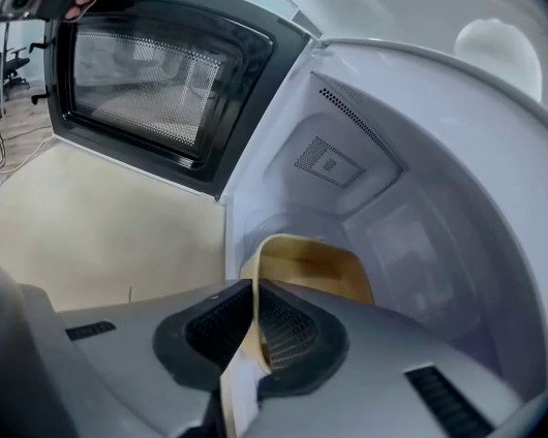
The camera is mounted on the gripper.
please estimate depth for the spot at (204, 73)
110 mm
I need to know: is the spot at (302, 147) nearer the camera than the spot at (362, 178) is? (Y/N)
Y
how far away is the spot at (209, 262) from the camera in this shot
200 mm
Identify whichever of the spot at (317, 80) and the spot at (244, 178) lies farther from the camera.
the spot at (244, 178)
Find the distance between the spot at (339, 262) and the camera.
191 mm
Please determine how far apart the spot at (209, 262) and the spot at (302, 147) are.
198 mm
